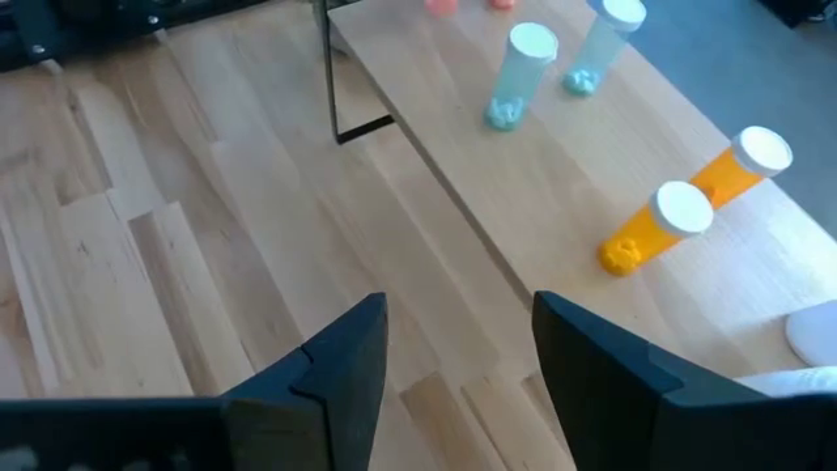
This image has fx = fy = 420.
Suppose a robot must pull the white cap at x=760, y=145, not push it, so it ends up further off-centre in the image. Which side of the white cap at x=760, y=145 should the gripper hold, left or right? right
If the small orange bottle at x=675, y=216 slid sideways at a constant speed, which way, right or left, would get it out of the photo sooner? right
